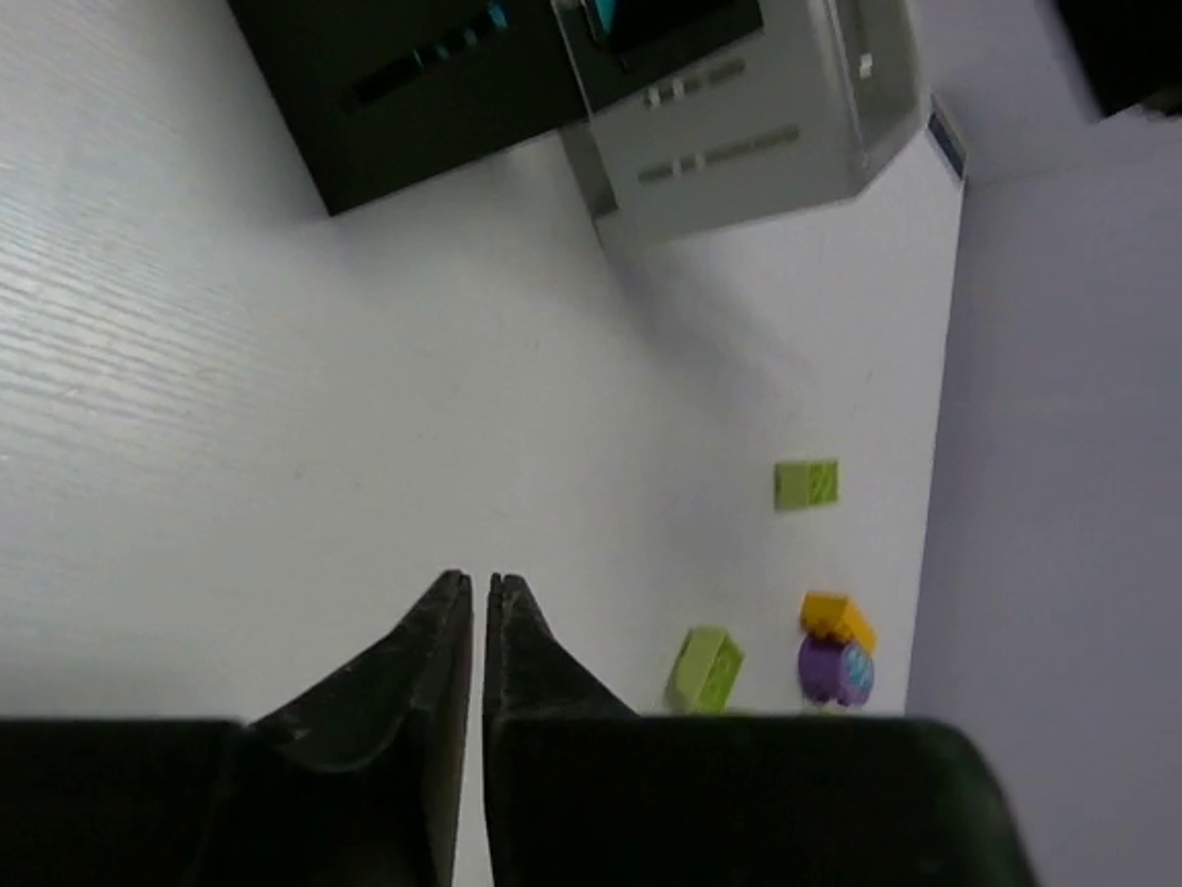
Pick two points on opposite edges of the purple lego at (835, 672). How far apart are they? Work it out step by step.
True span: about 4.2 cm
Opposite edges: (833, 700), (838, 643)
Apparent span = sqrt((838 - 833)^2 + (700 - 643)^2) = 57 px
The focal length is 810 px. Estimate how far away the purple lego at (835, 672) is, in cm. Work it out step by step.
Depth = focal length * true span / apparent span = 810 * 4.2 / 57 = 59.7 cm
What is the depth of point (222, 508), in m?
0.279
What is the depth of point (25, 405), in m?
0.236
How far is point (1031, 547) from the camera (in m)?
0.735
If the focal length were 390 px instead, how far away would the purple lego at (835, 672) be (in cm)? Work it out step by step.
Depth = focal length * true span / apparent span = 390 * 4.2 / 57 = 28.7 cm
